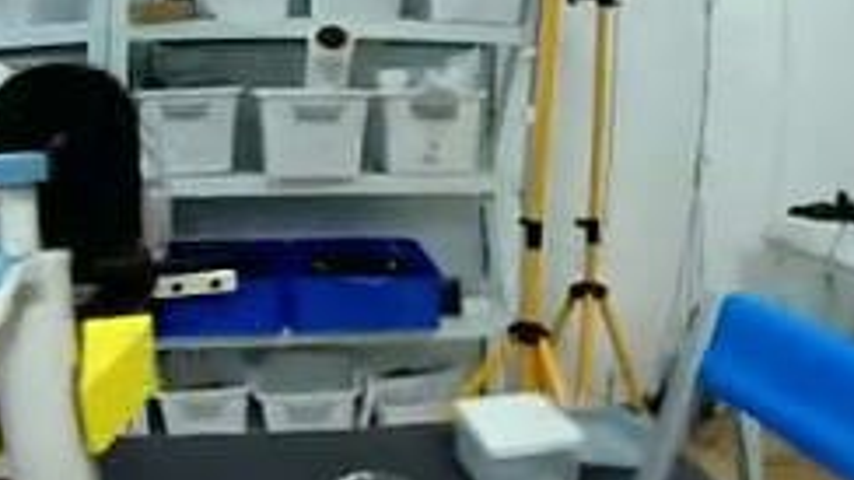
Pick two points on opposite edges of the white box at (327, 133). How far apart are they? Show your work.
True span ≈ 25.3 cm
Endpoints: (264, 133), (362, 133)
Apparent span = 362 − 264 = 98 px
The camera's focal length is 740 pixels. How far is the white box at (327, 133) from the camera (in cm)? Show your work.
Depth = focal length × true span ÷ apparent span = 740 × 25.3 ÷ 98 = 191.0 cm
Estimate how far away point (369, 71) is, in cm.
220.3
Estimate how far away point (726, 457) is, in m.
2.508
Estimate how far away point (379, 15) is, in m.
1.904
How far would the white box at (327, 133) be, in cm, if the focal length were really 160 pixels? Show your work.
Depth = focal length × true span ÷ apparent span = 160 × 25.3 ÷ 98 = 41.3 cm
